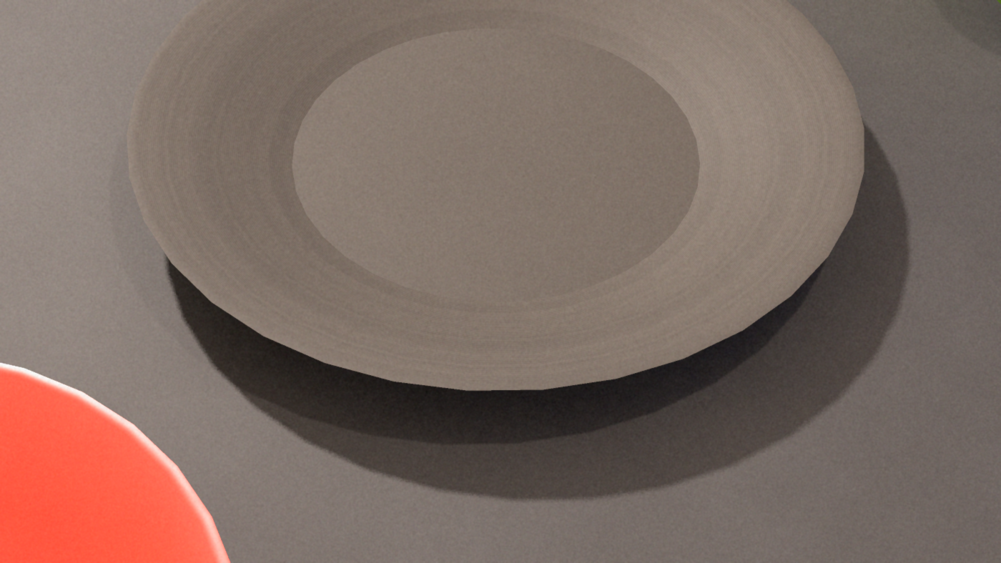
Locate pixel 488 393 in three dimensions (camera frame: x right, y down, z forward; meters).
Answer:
(-0.003, 0.028, 0.414)

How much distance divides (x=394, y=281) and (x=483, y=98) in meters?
0.079

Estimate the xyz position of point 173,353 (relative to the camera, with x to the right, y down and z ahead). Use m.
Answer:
(-0.085, 0.019, 0.422)

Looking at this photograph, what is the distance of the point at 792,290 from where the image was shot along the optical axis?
41.2 cm

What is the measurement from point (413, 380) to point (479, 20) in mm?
162

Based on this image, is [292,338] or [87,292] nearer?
[292,338]

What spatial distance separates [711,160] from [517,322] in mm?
87

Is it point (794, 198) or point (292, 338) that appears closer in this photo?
point (292, 338)

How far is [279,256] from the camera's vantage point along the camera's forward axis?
432mm

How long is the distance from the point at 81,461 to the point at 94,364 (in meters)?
0.050

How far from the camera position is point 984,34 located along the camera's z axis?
1.698 ft

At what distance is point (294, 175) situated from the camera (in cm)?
46.4

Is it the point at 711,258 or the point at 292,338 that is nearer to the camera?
the point at 292,338

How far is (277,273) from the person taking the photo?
425 mm

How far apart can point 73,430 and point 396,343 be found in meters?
0.080

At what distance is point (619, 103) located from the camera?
0.487m

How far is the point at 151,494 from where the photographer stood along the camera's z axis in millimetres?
365

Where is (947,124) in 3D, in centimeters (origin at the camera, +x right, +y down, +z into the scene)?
(13.3, -4.7, 48.7)

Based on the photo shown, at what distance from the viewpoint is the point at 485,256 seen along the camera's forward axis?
44.2 centimetres

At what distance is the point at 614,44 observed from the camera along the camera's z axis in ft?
1.654

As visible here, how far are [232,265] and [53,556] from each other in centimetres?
9.1
